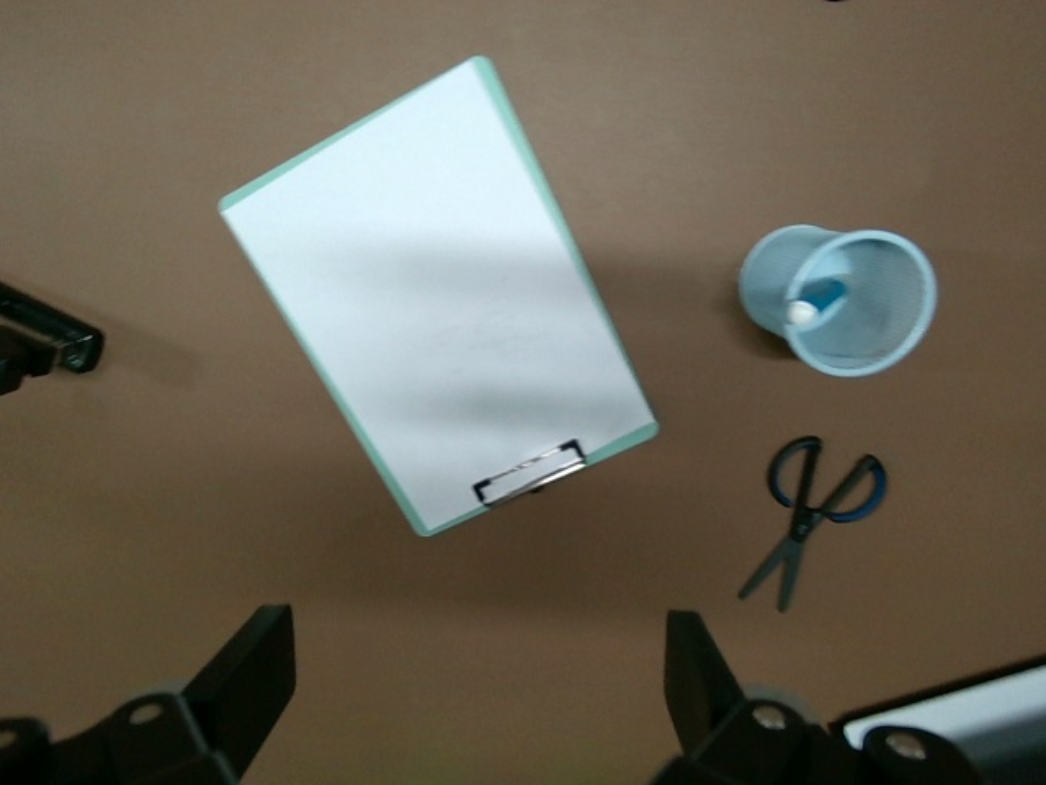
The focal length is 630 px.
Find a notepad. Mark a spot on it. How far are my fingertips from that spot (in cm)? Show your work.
Where the fingertips would meet: at (485, 626), depth ≈ 16.4 cm
Notepad: at (412, 249), depth ≈ 46.9 cm
Ahead = object depth − fingertip depth = 46.9 − 16.4 = 30.5 cm
Right of the fingertips ≈ -7.4 cm
Down from the fingertips ≈ -16.8 cm
Total distance = √(ahead² + right² + down²) = √(30.5² + (-7.4)² + (-16.8)²) = 35.6 cm
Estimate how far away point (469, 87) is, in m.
0.44
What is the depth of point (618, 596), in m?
0.56
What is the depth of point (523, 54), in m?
0.43
